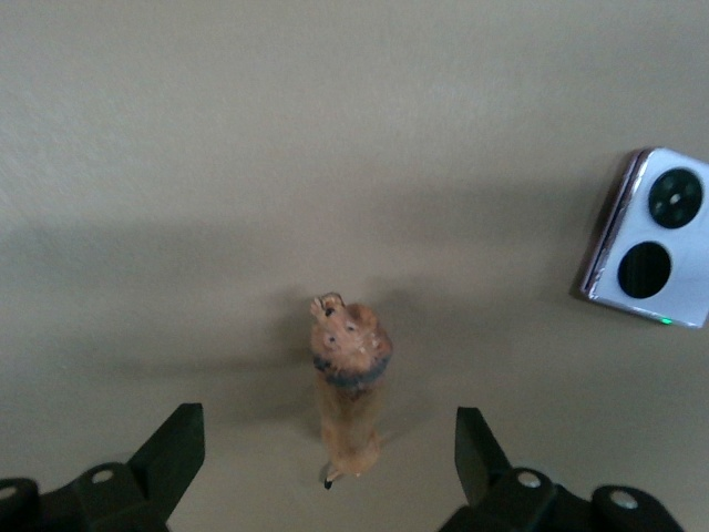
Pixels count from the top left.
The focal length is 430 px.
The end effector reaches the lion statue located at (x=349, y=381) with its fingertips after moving 0.007 m to the right, 0.019 m up and 0.003 m forward.
